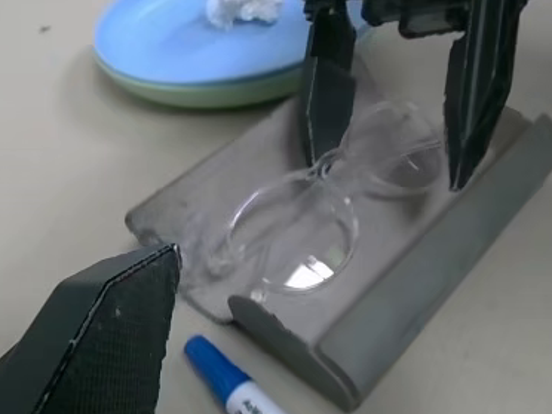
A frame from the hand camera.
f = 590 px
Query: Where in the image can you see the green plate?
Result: (198, 95)
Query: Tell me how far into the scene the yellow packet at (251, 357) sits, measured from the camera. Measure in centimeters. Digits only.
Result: no yellow packet visible
